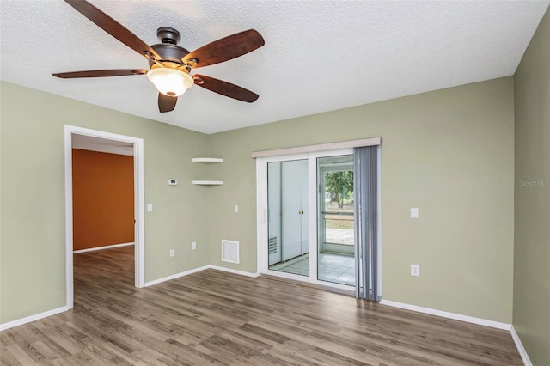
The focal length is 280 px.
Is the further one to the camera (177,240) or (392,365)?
(177,240)

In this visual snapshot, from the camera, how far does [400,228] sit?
3.29 meters

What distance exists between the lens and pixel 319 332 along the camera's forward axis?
2.71 meters

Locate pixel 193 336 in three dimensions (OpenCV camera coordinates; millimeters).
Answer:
(-772, 1458, 2654)

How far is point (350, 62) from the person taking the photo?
2434 mm

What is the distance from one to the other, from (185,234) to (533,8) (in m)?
4.67

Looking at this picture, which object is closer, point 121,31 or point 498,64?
point 121,31

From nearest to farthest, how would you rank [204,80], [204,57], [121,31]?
[121,31] → [204,57] → [204,80]

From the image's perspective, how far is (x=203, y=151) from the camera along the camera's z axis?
5.04m

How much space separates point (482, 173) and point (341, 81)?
1.71m

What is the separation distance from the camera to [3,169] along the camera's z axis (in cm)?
278

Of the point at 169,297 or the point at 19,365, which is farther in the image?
the point at 169,297

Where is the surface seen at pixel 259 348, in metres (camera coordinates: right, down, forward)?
(-0.14, 1.45, 2.44)

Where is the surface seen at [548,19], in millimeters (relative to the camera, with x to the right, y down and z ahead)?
(1692, -1012, 1727)

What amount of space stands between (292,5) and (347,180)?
254 cm

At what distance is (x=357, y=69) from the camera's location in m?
2.57

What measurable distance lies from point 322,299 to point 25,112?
395cm

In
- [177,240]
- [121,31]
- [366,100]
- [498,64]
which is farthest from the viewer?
[177,240]

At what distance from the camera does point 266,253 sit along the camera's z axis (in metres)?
4.61

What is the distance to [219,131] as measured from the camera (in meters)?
5.00

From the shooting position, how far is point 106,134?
11.9ft

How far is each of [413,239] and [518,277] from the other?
936 millimetres

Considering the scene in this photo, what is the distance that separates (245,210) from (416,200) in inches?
102
